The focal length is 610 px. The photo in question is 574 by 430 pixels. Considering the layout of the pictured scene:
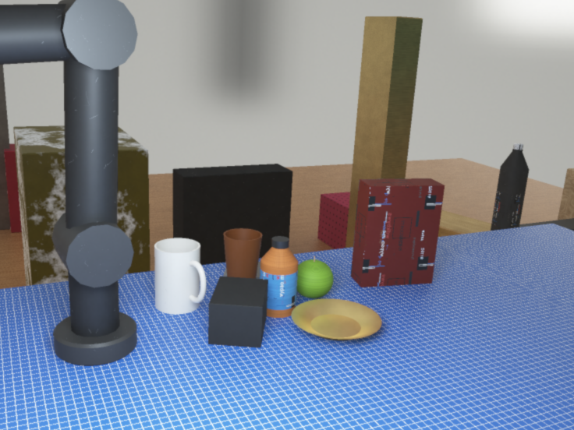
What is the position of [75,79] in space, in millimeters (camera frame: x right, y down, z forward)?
(-273, -176, 791)

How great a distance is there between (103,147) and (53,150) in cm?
126.9

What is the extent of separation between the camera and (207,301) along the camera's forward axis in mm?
1111

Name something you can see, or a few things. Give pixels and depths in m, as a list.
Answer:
- box [238,311]: 0.940 m
- plate [336,318]: 1.060 m
- mug [178,276]: 1.035 m
- cup [242,252]: 1.115 m

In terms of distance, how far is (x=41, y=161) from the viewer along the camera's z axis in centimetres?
194.3

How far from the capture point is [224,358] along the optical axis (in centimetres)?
92.0

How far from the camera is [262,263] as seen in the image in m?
1.050

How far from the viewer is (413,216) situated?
46.87 inches

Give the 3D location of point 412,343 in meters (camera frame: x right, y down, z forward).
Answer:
(0.205, 0.209, 0.999)

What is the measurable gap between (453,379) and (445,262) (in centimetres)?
50.6

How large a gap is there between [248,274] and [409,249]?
0.324 meters

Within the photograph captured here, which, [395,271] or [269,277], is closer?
[269,277]

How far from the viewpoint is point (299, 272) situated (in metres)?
1.123

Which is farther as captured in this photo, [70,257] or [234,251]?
[234,251]

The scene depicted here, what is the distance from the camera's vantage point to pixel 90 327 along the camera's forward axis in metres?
0.887

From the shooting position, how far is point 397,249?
120.3 cm

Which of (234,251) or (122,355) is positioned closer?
(122,355)

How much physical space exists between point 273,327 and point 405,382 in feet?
0.808
